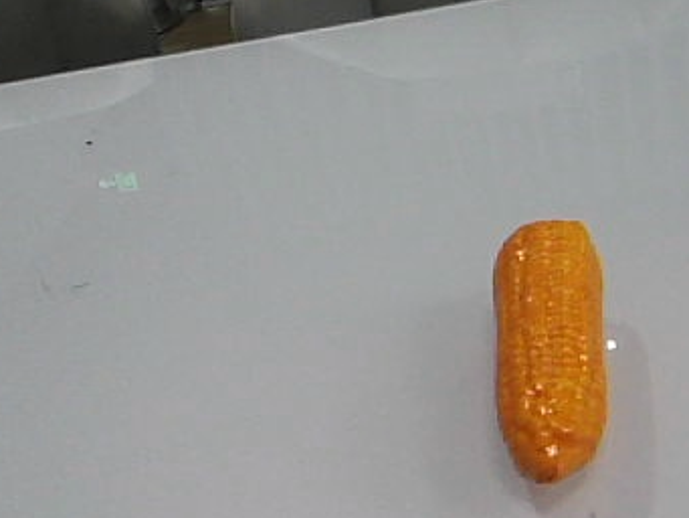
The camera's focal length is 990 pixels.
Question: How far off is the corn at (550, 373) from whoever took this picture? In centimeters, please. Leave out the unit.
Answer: 34

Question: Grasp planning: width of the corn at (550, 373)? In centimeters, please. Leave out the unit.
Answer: 4

